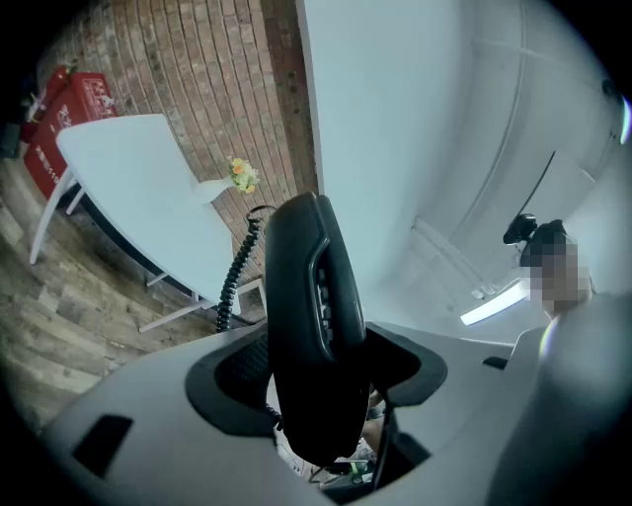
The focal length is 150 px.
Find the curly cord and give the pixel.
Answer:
(234,277)

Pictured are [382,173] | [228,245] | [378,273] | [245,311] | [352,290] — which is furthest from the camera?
[378,273]

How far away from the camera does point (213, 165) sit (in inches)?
23.83

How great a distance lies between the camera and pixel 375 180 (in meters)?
0.982

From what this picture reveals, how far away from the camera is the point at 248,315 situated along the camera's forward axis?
187.2 centimetres

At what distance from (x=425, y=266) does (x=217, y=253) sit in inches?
105.89

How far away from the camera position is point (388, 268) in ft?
8.492

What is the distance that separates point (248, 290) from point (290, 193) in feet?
3.191

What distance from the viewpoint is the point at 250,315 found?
188.2cm

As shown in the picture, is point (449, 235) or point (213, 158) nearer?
point (213, 158)

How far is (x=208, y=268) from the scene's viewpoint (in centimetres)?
49.3

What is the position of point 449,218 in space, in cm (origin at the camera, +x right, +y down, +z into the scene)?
(168.9, -41.4, 150.1)

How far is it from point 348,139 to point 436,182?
136.2 centimetres

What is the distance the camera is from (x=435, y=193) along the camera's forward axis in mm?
1470

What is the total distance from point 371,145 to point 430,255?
1.932m

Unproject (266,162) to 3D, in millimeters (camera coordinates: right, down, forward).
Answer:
(-277, -489, 726)

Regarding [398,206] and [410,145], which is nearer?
[410,145]

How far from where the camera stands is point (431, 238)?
1674 mm
